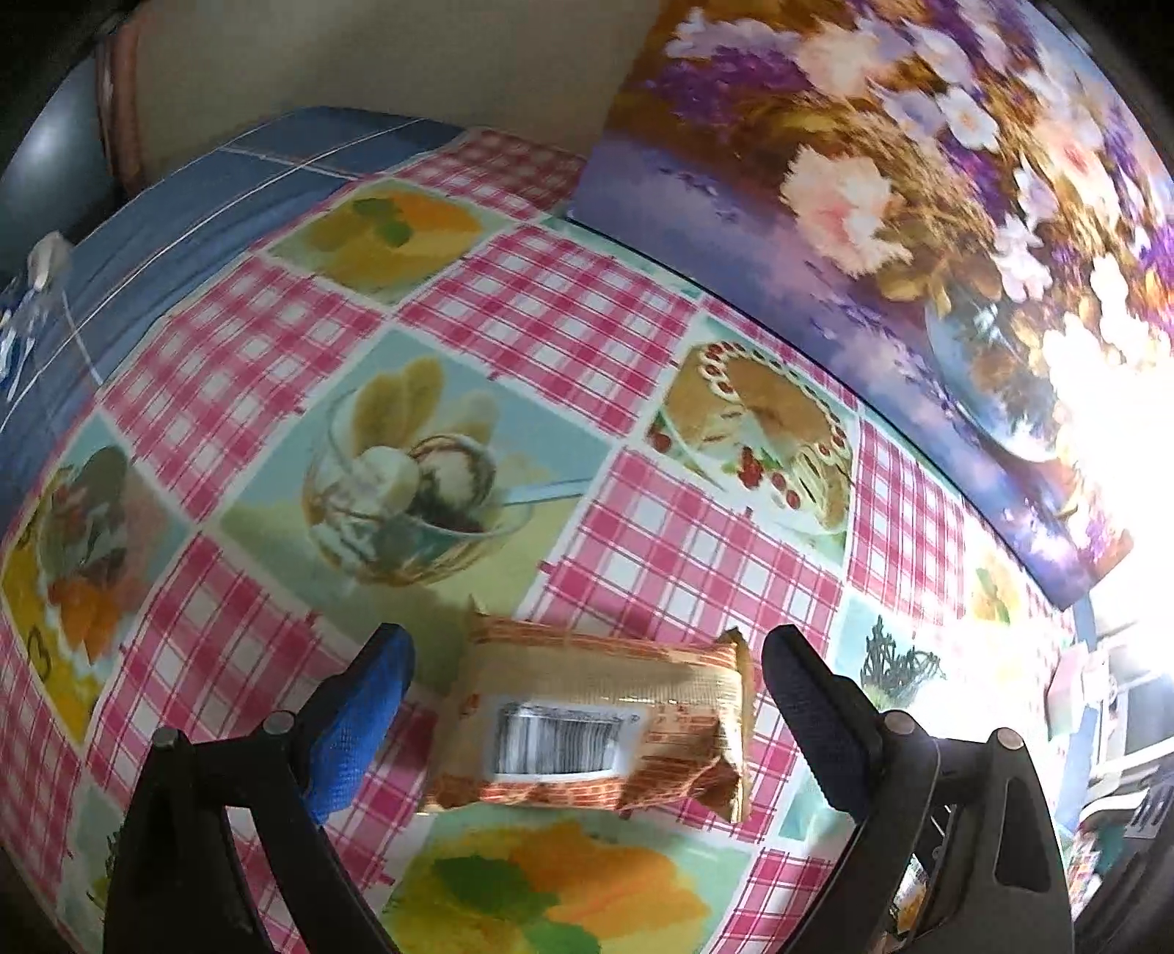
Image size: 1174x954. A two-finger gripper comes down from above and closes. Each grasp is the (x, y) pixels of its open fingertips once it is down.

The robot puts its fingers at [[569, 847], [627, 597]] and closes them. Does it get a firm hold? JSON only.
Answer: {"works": true}

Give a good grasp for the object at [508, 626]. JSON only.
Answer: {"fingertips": [[592, 831], [604, 613]]}

